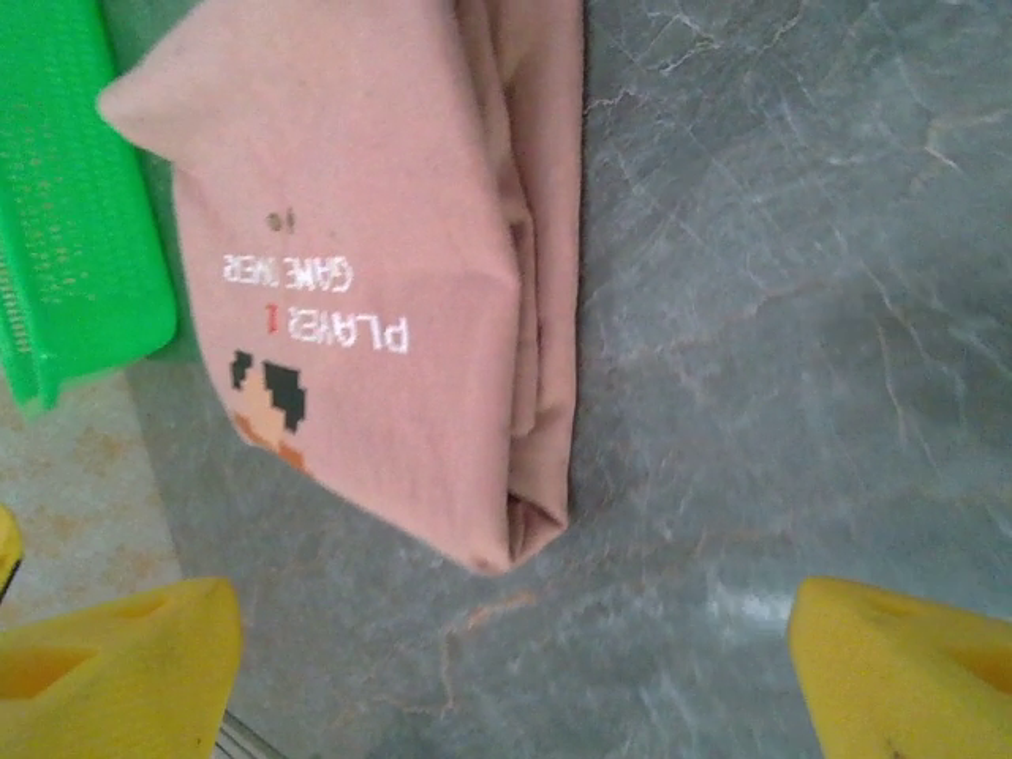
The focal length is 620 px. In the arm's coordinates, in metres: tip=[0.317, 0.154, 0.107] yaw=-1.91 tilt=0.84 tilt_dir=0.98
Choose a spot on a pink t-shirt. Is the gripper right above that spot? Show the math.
Pink t-shirt: at (372, 269)
Going straight down, the gripper lands at: (786, 448)
Error right in the picture ≈ -0.130 m
Error up in the picture ≈ 0.038 m
Picture right, in the arm's axes = (cos(yaw), sin(yaw)) = (cos(-1.91), sin(-1.91)) = (-0.333, -0.943)
Picture up, in the arm's axes = (-sin(yaw), cos(yaw)) = (0.943, -0.333)
Move = error right × picture right + error up × picture up = -0.130 × (-0.333, -0.943) + 0.038 × (0.943, -0.333) = (0.079, 0.110) m
Goal = tip + move = (0.317, 0.154) + (0.079, 0.110) = (0.396, 0.264) m
Distance to move = √(0.079² + 0.110²) = 0.135 m
Lined up (within 0.02 m)? 0.135 ≥ 0.02, so no
